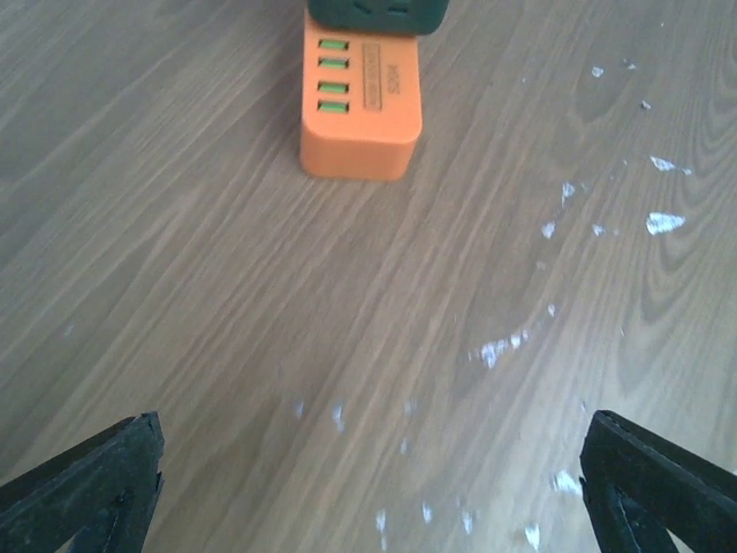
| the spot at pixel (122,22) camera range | 21.4 centimetres |
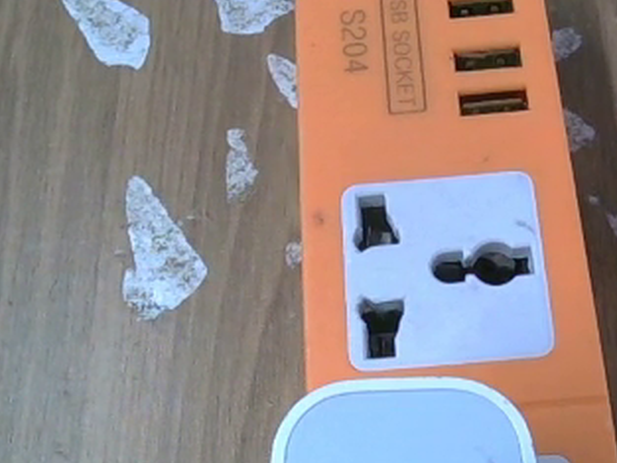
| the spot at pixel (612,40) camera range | 17.7 centimetres |
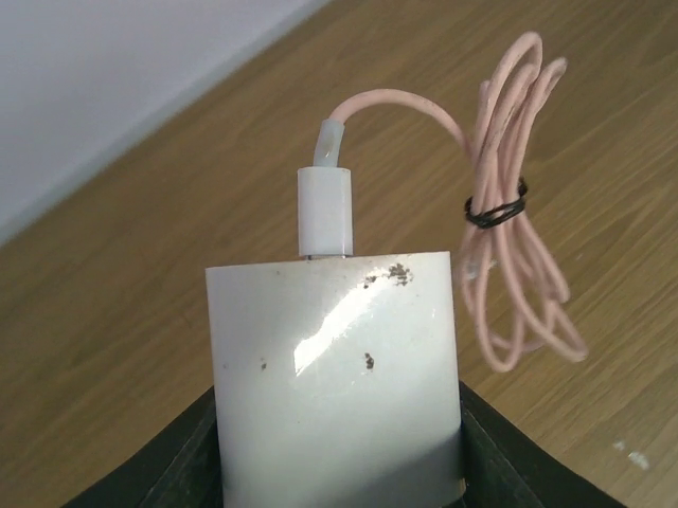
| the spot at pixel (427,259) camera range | 7.1 centimetres |
